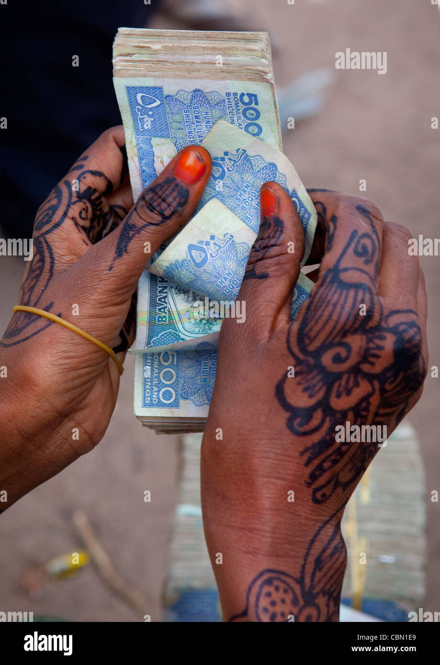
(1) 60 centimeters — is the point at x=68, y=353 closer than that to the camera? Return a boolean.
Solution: True
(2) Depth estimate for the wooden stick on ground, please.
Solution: 68.6 centimeters.
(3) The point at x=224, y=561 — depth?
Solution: 33.4 centimeters.
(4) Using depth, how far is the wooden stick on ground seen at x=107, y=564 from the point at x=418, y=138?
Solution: 55.5 centimeters.
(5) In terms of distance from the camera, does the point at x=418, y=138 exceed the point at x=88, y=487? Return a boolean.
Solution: True
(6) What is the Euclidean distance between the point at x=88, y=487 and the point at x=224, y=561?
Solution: 40.8 centimeters.
